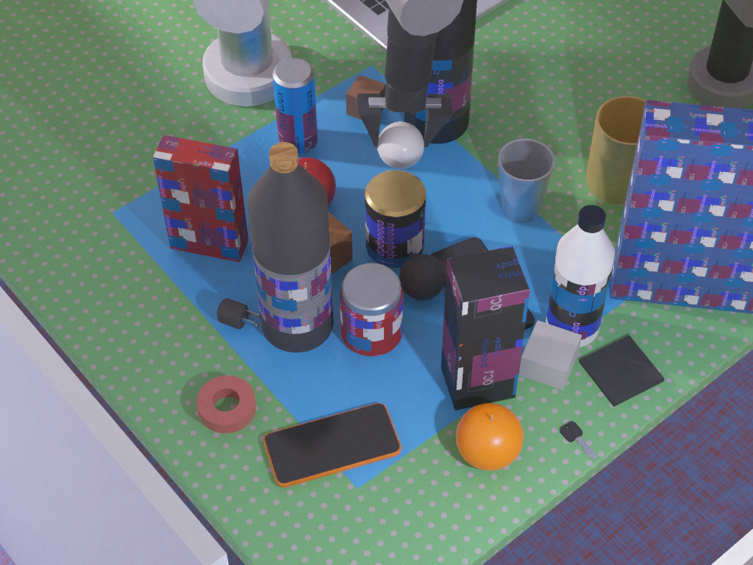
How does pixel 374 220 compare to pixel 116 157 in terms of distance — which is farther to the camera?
pixel 116 157

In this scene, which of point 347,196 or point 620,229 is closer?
point 620,229

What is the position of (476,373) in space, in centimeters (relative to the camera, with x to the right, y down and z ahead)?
(11.3, 10.3, 165.0)

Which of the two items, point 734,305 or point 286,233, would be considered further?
point 734,305

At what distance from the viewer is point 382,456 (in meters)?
1.660

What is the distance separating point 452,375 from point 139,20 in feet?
2.555

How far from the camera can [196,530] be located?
1.147m

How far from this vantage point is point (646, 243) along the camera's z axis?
1.707 metres

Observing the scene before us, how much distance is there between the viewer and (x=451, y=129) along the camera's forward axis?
6.367ft

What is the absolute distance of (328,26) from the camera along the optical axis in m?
2.094

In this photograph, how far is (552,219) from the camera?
1.878m

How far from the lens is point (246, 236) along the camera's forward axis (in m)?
1.844

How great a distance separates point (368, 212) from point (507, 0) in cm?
51.8

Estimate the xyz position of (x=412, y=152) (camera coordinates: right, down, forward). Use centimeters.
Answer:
(4.5, -16.2, 181.6)

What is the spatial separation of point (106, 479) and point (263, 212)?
0.405 meters

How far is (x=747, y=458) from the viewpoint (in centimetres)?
246.6

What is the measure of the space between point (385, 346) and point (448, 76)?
0.370 m
